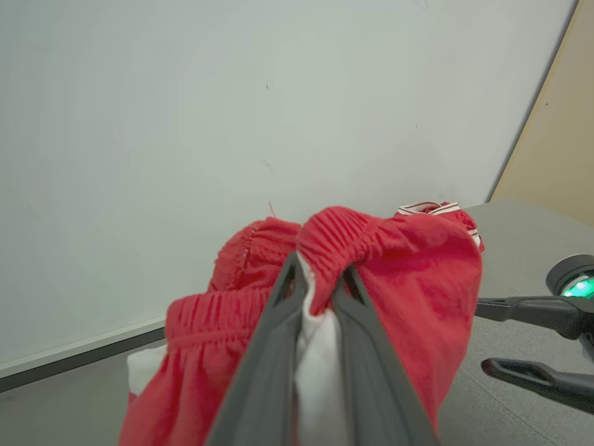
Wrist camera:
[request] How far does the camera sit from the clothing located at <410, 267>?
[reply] 107 millimetres
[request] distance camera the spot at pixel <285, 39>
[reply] 620 millimetres
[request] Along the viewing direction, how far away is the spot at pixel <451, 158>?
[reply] 1205 millimetres
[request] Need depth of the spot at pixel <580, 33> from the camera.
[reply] 1162 millimetres
